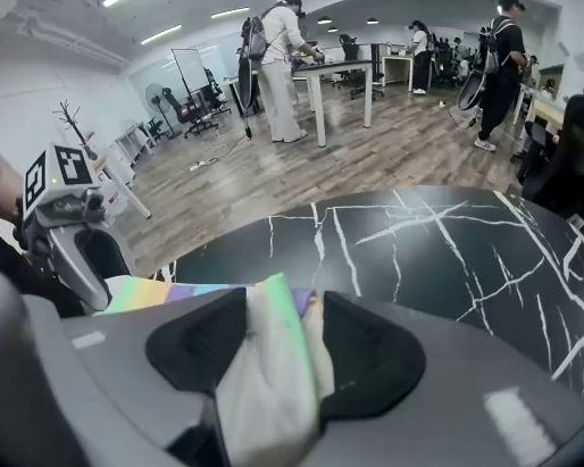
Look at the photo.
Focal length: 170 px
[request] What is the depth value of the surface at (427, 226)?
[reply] 0.13 metres
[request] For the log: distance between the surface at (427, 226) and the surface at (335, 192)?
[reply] 1.11 metres
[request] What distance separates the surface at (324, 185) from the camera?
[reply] 1.25 metres
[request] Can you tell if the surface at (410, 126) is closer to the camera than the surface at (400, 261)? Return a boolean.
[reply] False
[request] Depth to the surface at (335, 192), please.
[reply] 1.18 metres
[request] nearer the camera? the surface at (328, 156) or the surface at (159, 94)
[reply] The surface at (328, 156)
